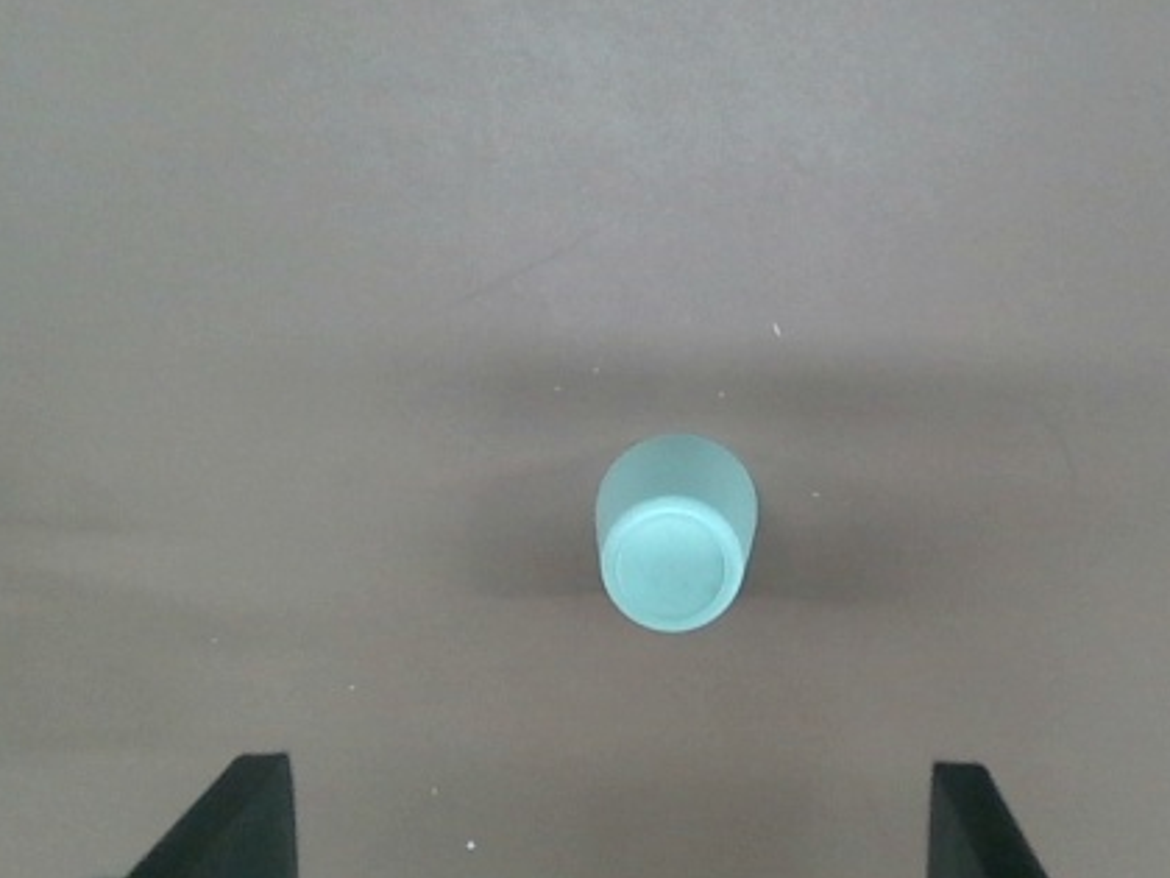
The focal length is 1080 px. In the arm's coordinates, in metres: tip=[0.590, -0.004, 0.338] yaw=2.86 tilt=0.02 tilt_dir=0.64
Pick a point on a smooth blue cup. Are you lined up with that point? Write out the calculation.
Smooth blue cup: at (678, 500)
Spot straight below the gripper: (674, 425)
Gap right in the image ≈ 0.003 m
Gap up in the image ≈ -0.017 m
Image right, in the arm's axes = (cos(yaw), sin(yaw)) = (cos(2.86), sin(2.86)) = (-0.961, 0.278)
Image up, in the arm's axes = (-sin(yaw), cos(yaw)) = (-0.278, -0.961)
Move = gap right × image right + gap up × image up = 0.003 × (-0.961, 0.278) + (-0.017) × (-0.278, -0.961) = (0.002, 0.017) m
Goal = tip + move = (0.590, -0.004) + (0.002, 0.017) = (0.592, 0.013) m
Length of the move = √(0.002² + 0.017²) = 0.017 m
Lined up (within 0.02 m)? 0.017 < 0.02, so yes
